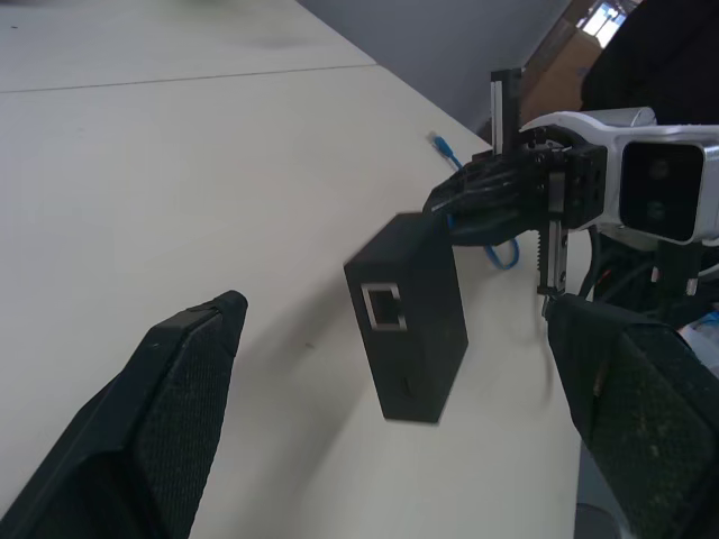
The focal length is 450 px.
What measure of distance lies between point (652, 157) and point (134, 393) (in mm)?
210

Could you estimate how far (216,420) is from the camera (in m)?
0.083

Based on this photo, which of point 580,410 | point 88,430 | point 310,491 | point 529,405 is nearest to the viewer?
point 88,430

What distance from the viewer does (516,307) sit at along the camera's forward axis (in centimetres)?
36.9

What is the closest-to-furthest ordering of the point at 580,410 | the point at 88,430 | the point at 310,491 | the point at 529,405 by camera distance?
the point at 88,430
the point at 580,410
the point at 310,491
the point at 529,405

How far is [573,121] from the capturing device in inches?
8.63

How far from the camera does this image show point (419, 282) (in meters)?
0.140

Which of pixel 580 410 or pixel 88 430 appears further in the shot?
pixel 580 410

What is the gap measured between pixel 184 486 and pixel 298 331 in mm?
173

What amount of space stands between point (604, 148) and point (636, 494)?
172 mm

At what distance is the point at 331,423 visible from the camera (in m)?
0.212

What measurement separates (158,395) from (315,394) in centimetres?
16.2

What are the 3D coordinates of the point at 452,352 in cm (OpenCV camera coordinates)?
(3.4, 3.0, 16.5)

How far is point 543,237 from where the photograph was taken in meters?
0.215

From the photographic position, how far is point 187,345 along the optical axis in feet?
0.235

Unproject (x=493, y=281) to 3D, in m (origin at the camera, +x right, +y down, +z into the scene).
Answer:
(0.113, 0.009, 0.378)

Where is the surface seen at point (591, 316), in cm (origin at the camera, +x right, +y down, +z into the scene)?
(4.3, 0.9, 8.2)

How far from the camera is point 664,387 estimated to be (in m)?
0.062

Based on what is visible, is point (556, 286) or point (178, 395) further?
point (556, 286)

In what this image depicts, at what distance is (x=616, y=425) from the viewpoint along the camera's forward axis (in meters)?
0.073

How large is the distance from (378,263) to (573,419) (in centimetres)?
6.7

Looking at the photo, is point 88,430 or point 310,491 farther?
point 310,491

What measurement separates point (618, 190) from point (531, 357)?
0.163 meters
